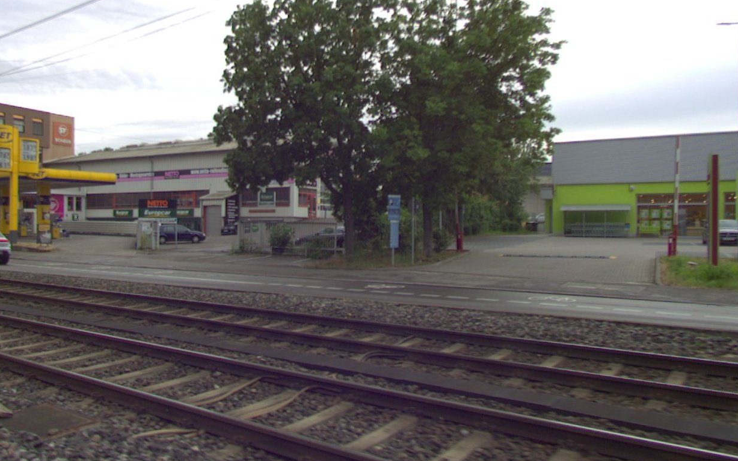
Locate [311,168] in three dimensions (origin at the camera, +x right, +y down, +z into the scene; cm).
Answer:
(-219, -228, 2263)

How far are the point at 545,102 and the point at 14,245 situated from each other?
2248 cm

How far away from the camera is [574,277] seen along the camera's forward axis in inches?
774

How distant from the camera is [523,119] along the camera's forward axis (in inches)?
895

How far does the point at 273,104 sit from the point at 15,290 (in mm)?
10339

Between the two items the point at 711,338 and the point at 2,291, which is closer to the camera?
the point at 711,338

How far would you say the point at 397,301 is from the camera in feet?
43.0

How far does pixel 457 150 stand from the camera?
23012 millimetres

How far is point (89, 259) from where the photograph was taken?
31.1m

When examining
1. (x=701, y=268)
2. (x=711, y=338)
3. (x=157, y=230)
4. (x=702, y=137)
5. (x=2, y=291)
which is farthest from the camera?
(x=702, y=137)

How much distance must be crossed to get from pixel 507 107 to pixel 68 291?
18.7 metres

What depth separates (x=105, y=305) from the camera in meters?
12.6

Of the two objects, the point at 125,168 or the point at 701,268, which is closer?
the point at 701,268

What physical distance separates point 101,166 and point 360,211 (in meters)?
56.1

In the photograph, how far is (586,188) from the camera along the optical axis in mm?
51325

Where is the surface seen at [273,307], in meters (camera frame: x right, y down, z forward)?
(-1.84, 1.43, 11.40)

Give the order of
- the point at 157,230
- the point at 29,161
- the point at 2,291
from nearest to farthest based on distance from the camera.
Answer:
1. the point at 2,291
2. the point at 157,230
3. the point at 29,161

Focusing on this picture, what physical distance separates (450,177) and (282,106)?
675 cm

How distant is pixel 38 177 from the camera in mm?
42003

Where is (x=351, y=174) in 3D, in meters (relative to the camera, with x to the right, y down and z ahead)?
(-0.76, -2.30, 25.34)

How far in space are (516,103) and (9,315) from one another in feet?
70.0

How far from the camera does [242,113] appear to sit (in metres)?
23.6
